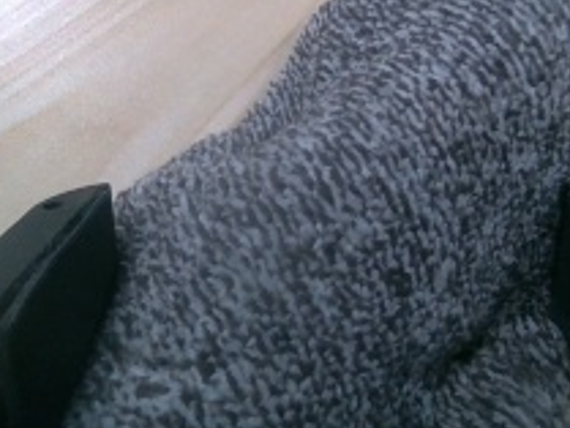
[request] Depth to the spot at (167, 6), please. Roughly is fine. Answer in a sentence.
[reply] The camera is separated from the spot at (167, 6) by 0.15 m.
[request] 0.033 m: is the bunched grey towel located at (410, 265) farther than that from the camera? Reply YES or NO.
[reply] YES
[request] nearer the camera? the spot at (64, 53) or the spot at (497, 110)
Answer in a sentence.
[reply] Of the spot at (64, 53) and the spot at (497, 110), the shallower in depth is the spot at (497, 110).
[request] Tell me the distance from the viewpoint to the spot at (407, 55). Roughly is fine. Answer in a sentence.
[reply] The camera depth at the spot at (407, 55) is 0.09 m.
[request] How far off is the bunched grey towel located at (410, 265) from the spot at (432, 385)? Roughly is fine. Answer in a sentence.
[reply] A string stretched from the spot at (432, 385) to the bunched grey towel located at (410, 265) would measure 0.02 m.
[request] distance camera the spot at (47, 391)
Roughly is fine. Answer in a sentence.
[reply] The photo places the spot at (47, 391) at a depth of 0.07 m.
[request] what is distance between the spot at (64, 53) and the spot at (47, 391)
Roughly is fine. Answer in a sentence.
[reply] As the crow flies, the spot at (64, 53) to the spot at (47, 391) is 0.10 m.
